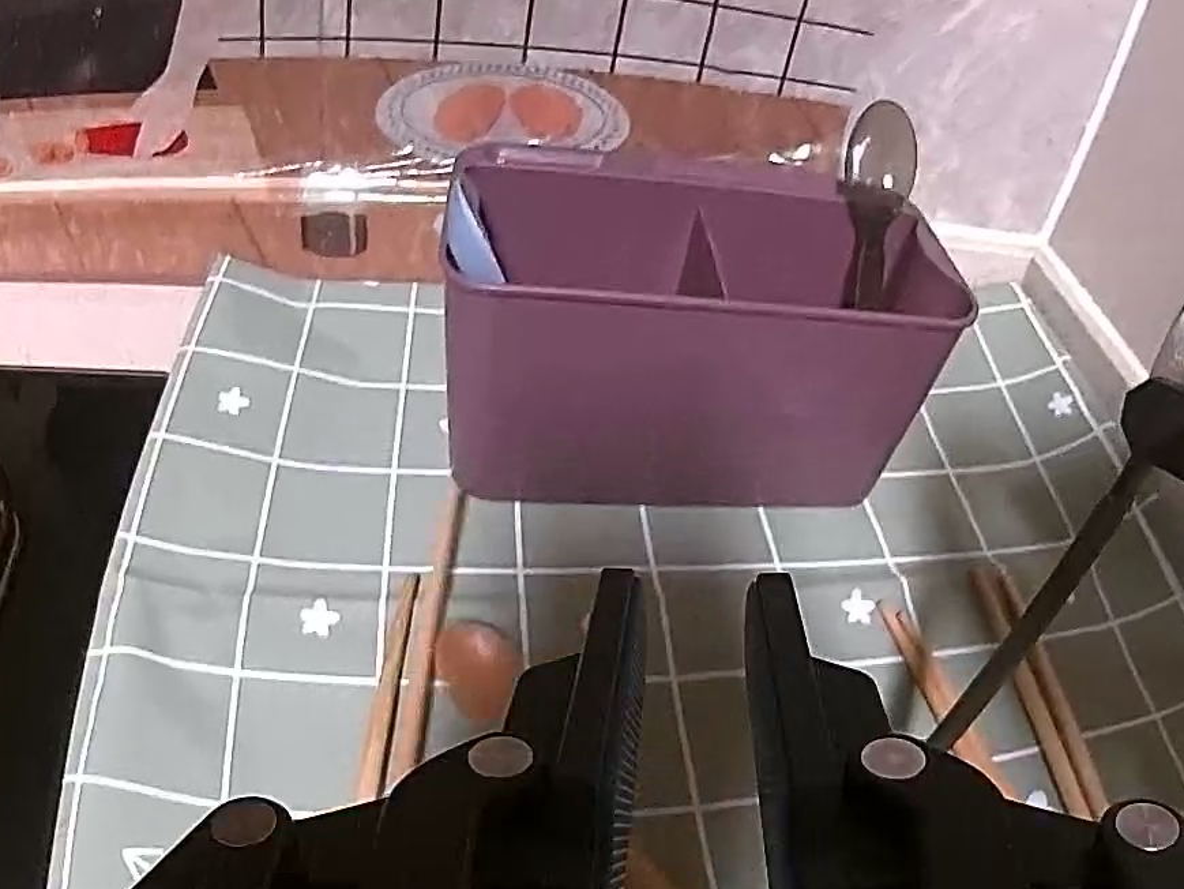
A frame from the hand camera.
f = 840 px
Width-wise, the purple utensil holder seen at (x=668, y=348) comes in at 17.6 centimeters.
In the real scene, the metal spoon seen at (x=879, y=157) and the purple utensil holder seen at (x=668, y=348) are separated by 12.5 centimeters, point to point.
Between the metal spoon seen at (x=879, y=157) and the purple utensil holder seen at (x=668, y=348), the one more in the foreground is the purple utensil holder.
